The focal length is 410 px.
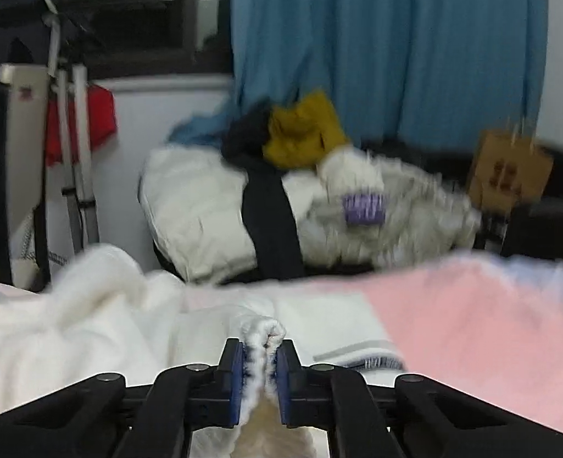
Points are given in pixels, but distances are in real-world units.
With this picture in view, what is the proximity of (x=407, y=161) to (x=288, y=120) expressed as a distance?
399mm

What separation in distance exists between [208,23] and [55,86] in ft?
2.281

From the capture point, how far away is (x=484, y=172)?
1503 mm

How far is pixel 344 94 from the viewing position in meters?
1.467

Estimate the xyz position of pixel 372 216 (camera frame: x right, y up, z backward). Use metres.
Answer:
(0.224, 0.031, -1.005)

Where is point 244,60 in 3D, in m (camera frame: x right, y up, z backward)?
(-0.111, 0.528, -1.211)

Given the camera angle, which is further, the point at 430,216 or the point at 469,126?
the point at 469,126

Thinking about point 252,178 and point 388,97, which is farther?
point 388,97

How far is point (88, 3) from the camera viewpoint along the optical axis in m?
1.320

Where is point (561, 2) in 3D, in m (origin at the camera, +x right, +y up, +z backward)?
(1.341, 1.087, -1.392)

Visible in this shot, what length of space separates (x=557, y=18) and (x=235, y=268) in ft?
6.196

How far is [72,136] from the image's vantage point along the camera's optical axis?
3.743 feet

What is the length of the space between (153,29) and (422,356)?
5.009ft

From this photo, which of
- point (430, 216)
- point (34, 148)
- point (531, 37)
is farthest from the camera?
point (531, 37)

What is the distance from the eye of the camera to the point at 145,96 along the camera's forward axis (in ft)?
4.454

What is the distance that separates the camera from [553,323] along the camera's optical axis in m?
0.409

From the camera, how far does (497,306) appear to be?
0.430 metres

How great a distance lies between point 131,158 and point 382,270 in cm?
95.1

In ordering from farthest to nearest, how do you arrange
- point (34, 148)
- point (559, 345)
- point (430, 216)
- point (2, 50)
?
point (2, 50) → point (430, 216) → point (34, 148) → point (559, 345)

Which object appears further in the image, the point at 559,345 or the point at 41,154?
the point at 41,154

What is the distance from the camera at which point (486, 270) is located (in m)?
0.478

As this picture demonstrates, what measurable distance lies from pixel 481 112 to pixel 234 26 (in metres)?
1.150

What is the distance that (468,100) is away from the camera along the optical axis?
5.282 ft
